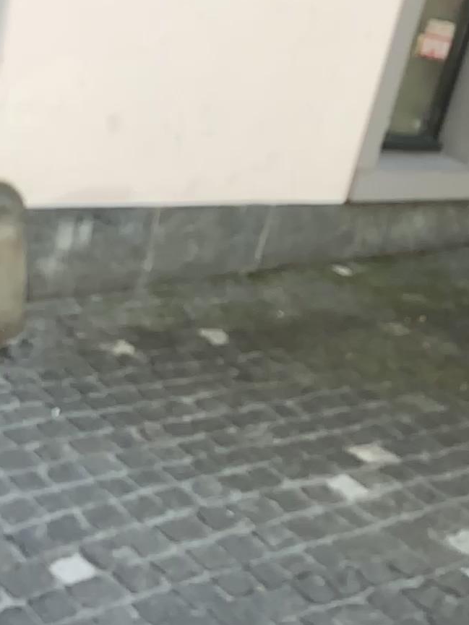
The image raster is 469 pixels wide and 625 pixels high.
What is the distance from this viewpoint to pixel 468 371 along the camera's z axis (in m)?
4.05

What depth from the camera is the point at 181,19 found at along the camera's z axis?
379cm

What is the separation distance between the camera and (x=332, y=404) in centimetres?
352

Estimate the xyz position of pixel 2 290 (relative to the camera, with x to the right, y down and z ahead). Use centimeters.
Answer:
(-70, -7, 342)

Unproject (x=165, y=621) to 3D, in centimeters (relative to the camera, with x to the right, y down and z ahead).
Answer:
(-14, 63, 230)

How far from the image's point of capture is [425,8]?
480 cm

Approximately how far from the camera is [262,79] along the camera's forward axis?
13.7 feet

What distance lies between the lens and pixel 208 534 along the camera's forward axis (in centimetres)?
264

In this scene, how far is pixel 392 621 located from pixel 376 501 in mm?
547

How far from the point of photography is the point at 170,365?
11.6ft

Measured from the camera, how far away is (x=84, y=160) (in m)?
3.69

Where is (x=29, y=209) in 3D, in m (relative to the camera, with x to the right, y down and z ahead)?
(-0.65, -0.33, 3.58)

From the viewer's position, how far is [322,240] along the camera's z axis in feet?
16.3
